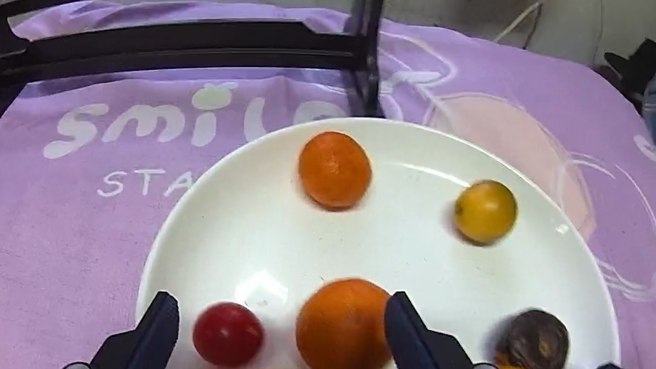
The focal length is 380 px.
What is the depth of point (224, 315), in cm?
14.8
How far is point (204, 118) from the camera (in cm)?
27.3
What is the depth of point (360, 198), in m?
0.220
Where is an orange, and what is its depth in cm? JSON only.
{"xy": [343, 330], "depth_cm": 14.0}
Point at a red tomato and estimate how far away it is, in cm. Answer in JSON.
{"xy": [226, 333], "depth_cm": 14.4}
